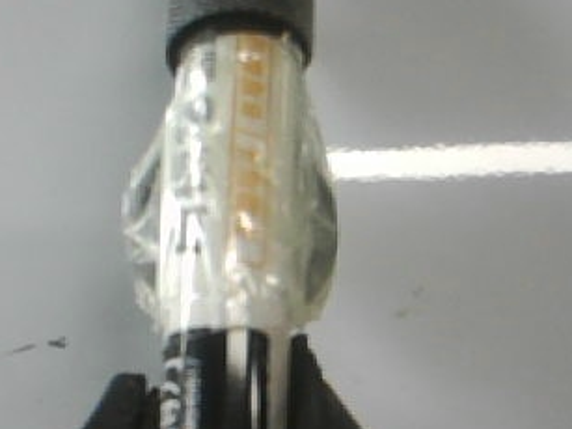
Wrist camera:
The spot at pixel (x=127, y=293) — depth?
Close to 15.3 centimeters.
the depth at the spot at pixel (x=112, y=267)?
Depth: 15.3 centimeters.
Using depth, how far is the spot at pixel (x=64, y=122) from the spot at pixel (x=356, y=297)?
5.7 centimeters or so.
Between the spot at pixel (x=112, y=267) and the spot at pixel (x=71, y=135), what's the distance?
Around 2.3 centimeters, point to point.
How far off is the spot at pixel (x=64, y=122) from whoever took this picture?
About 15.2 centimeters from the camera.
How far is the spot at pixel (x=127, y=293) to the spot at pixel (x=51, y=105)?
About 3.4 centimeters, straight-line.
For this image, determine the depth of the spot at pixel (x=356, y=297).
Depth: 15.4 centimeters.
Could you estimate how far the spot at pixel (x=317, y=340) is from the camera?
The camera is 15.4 centimeters from the spot at pixel (x=317, y=340).
